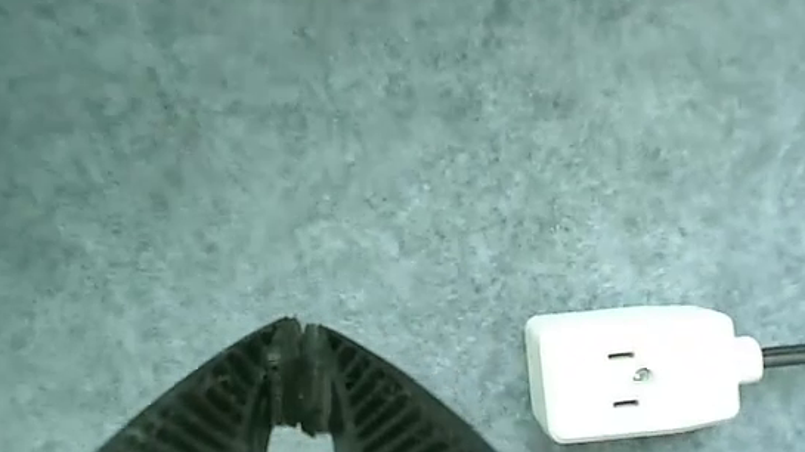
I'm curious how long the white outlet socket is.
Looks like 60 mm.
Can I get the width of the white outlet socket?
I'd estimate 32 mm.
